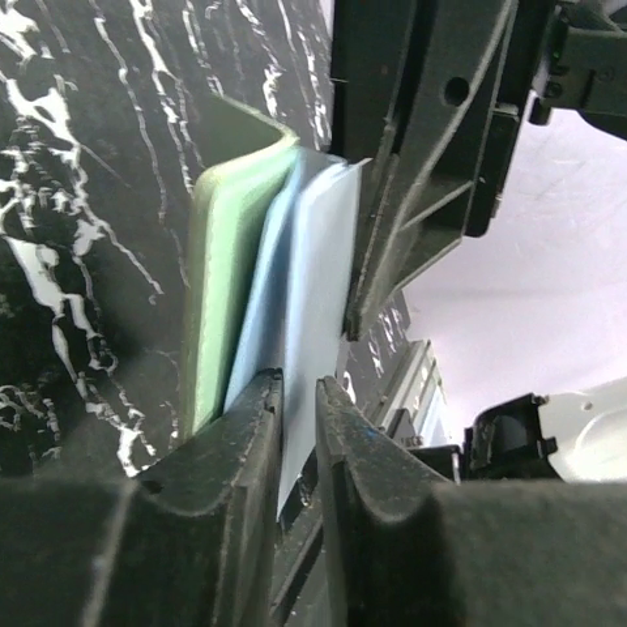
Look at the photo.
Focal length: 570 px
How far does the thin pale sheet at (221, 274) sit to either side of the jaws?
In the left-right direction, the thin pale sheet at (221, 274) is displaced from the claw by 1.2 centimeters to the left.
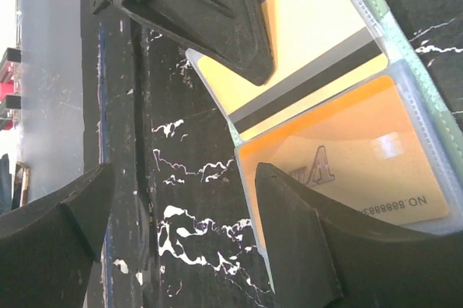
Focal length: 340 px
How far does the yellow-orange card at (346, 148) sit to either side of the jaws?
In the left-right direction, the yellow-orange card at (346, 148) is displaced from the claw by 6.7 centimeters to the right.
